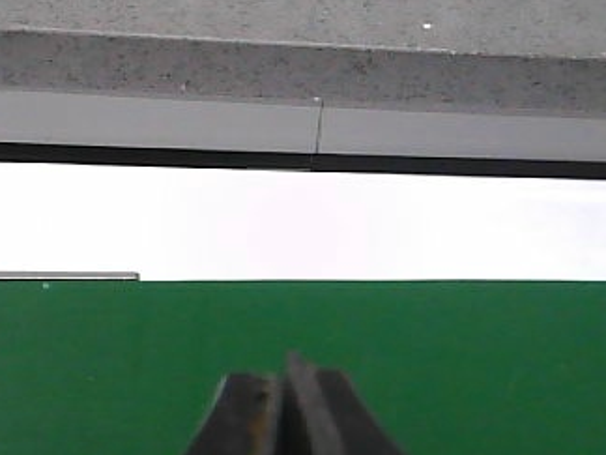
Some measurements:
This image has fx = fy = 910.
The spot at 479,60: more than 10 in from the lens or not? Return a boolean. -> True
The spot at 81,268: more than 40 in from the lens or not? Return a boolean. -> False
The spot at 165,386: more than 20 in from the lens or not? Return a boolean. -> False
